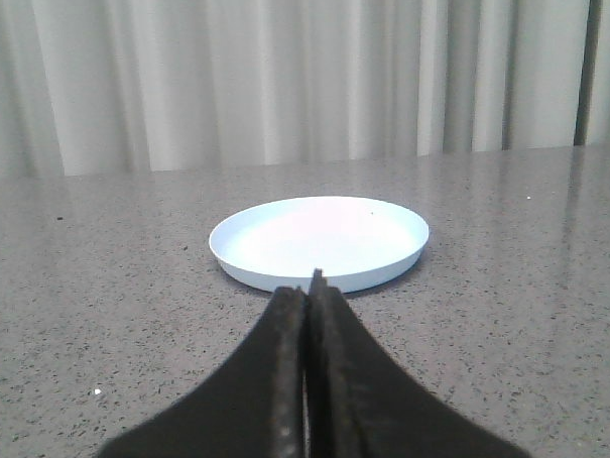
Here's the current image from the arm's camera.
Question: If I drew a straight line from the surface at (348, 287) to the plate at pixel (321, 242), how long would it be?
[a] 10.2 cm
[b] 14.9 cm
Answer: a

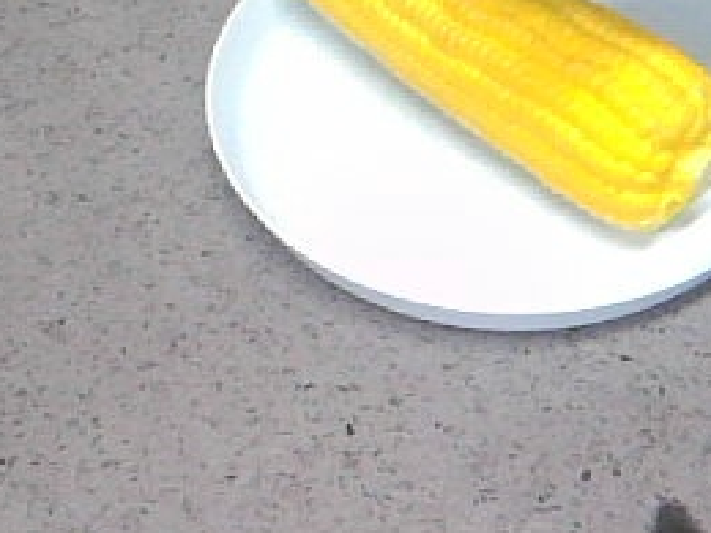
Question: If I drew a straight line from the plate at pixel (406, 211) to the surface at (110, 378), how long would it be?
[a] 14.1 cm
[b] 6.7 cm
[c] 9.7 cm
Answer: c

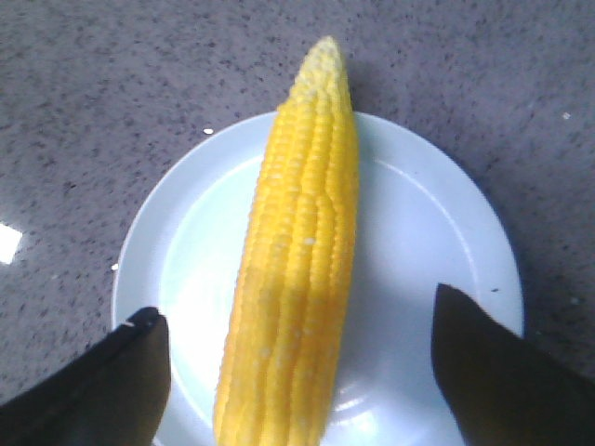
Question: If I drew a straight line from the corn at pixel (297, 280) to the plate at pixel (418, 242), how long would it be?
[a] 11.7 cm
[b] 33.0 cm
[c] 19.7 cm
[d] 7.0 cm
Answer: d

